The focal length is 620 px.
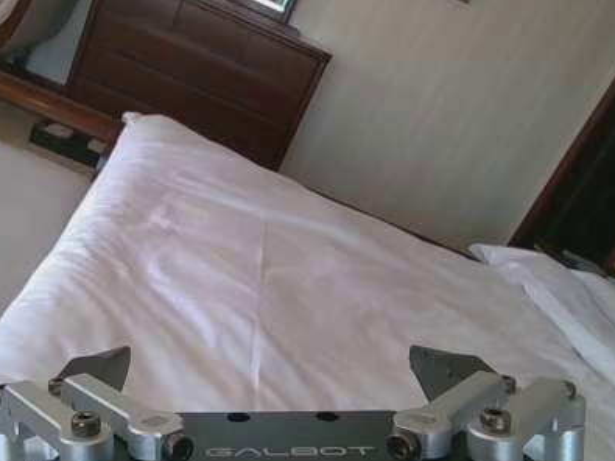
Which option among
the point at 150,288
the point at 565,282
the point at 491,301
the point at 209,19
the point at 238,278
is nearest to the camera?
the point at 150,288

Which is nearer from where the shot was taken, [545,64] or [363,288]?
[363,288]

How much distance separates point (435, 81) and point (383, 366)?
2.851 meters

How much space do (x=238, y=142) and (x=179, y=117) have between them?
32.3 cm

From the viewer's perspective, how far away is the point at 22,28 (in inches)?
102.71

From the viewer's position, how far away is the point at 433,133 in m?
3.648

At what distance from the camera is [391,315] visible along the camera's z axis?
44.70 inches

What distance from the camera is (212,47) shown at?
9.530 feet

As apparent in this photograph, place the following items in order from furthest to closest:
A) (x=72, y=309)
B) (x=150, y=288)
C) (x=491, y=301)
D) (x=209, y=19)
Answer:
(x=209, y=19), (x=491, y=301), (x=150, y=288), (x=72, y=309)

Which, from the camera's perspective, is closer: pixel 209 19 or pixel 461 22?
pixel 209 19

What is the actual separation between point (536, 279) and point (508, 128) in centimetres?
212.7

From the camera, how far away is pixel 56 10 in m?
2.857

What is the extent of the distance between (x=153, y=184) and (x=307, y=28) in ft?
7.938

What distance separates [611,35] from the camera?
11.541 ft

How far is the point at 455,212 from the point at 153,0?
2150 mm

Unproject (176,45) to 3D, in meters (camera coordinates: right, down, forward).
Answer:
(-0.629, -0.888, 2.883)

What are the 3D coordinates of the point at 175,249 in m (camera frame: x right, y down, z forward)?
(-0.216, 0.032, 0.986)

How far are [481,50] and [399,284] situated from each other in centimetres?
258.6

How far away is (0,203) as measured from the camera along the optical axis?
1195 mm

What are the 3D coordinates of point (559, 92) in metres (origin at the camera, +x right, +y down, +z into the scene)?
(1.413, -0.780, 3.615)

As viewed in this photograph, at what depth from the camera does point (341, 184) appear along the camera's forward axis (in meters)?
3.718

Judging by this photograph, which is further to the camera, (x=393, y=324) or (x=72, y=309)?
(x=393, y=324)

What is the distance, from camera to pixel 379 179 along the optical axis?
372.6 cm
